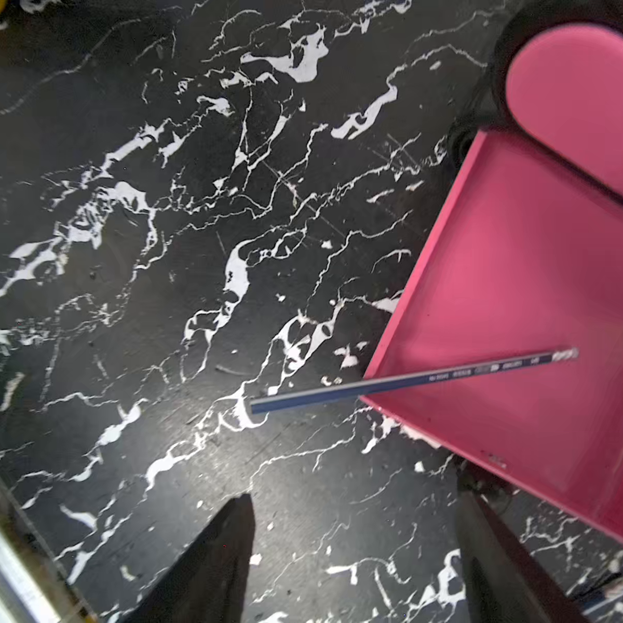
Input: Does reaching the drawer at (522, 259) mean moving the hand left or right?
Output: I'm going with right.
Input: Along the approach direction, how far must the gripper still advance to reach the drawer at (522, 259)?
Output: The drawer at (522, 259) is 14.5 centimeters ahead.
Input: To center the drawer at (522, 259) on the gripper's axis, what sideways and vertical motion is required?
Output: You'd move 10.0 centimeters to the right and 2.1 centimeters up.
